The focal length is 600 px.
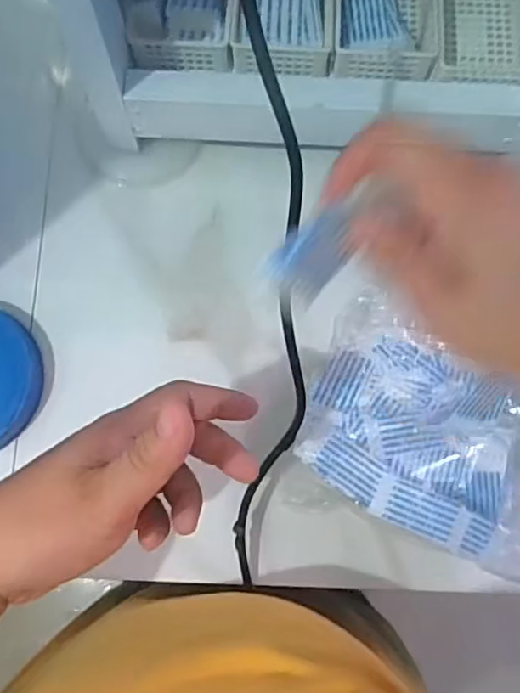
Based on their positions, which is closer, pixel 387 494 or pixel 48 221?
pixel 387 494

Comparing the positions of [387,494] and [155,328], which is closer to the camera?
[387,494]

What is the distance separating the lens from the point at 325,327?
0.469 m

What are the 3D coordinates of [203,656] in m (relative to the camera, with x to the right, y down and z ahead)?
(-0.031, 0.170, 0.336)

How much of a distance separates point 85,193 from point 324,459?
0.294 meters

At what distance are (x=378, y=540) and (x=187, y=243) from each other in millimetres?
280

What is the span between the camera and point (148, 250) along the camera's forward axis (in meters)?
0.504

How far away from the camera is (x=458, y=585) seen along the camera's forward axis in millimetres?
446

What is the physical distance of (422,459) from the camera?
437mm

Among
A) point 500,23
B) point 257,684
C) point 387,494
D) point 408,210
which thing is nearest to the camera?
point 408,210

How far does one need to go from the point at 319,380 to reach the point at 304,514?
0.327 feet

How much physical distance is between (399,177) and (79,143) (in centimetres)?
35.8

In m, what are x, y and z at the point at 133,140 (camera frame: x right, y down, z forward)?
(-0.102, -0.166, 0.483)

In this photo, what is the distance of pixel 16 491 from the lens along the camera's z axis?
0.276 m

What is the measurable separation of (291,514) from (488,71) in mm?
375

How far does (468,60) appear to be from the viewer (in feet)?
1.545

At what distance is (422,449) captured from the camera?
439 millimetres

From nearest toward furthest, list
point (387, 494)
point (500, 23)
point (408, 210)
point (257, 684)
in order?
point (408, 210) < point (257, 684) < point (387, 494) < point (500, 23)

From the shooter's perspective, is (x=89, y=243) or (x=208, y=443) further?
(x=89, y=243)

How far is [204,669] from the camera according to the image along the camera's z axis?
1.068 feet

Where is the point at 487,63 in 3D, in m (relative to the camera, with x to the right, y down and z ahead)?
(0.179, -0.223, 0.472)

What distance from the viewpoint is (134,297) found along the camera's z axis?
0.499 metres

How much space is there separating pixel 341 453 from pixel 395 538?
3.25 inches
